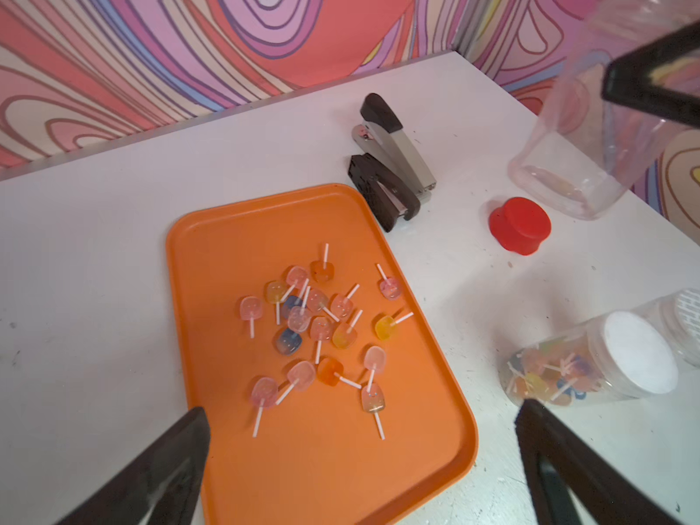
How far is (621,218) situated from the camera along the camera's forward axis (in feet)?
1.495

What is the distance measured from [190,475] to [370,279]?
10.21 inches

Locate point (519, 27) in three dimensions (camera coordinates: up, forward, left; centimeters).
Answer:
(43.8, 57.5, -33.8)

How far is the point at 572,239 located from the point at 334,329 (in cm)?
36.6

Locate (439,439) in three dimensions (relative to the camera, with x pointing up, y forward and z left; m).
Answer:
(-0.149, 0.266, -0.081)

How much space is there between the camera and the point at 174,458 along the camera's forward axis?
0.245 ft

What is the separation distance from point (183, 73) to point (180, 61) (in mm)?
13

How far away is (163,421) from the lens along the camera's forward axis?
239 millimetres

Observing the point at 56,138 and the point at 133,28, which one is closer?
the point at 133,28

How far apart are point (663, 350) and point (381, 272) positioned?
23.0 centimetres

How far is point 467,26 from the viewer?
0.642 meters

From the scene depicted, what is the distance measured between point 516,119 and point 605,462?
2.019 ft

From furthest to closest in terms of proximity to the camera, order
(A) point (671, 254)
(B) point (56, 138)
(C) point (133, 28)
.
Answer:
(A) point (671, 254) → (B) point (56, 138) → (C) point (133, 28)

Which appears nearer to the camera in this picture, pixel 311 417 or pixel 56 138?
pixel 311 417

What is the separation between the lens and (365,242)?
1.152ft

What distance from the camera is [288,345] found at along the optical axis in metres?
0.280

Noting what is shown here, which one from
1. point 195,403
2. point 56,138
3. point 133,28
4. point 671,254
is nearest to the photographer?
point 195,403

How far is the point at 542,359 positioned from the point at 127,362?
35.8 centimetres

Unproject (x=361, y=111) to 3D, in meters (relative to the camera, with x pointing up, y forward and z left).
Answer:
(0.198, 0.407, -0.017)

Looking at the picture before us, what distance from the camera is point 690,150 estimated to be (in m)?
0.457

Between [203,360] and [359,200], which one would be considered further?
[359,200]

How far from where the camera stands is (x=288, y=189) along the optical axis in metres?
0.374

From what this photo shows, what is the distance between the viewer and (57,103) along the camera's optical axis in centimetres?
32.8
